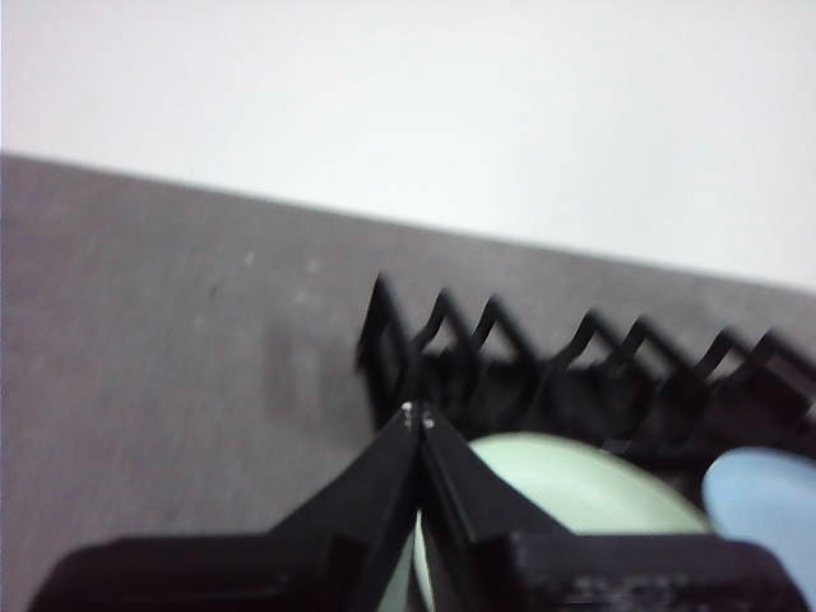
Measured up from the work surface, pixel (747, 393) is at 2.4 centimeters.
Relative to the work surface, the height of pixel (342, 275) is 0.0 centimeters.
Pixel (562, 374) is 1.8 centimeters above the work surface.
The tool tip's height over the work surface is 16.9 centimeters.
